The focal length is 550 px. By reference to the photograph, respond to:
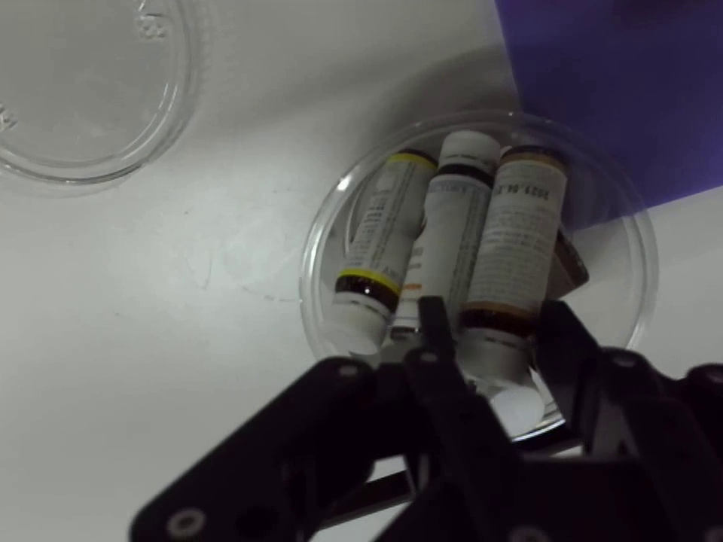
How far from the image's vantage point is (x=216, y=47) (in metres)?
0.231

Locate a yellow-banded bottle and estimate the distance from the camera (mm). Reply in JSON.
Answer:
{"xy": [383, 232], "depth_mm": 196}

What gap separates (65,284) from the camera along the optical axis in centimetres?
26.8

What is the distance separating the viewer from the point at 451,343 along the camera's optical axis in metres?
0.136

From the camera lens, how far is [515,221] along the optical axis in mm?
176

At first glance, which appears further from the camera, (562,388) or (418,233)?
(418,233)

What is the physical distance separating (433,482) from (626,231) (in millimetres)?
200

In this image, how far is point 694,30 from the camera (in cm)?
21.9

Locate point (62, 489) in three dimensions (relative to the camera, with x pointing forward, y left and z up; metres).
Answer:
(0.307, 0.160, -0.118)

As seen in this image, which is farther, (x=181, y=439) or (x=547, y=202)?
(x=181, y=439)

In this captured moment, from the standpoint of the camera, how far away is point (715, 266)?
254 mm

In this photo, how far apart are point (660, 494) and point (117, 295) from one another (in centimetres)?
24.9

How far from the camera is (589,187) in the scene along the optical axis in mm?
240

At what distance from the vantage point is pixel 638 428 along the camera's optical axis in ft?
0.303

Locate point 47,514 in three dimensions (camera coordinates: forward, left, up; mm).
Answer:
(313, 171, -133)

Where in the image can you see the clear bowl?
[647, 264]

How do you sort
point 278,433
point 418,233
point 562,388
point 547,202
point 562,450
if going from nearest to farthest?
point 278,433, point 562,388, point 547,202, point 418,233, point 562,450

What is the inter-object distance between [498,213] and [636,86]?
0.337 ft

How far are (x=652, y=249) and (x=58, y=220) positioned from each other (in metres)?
0.272
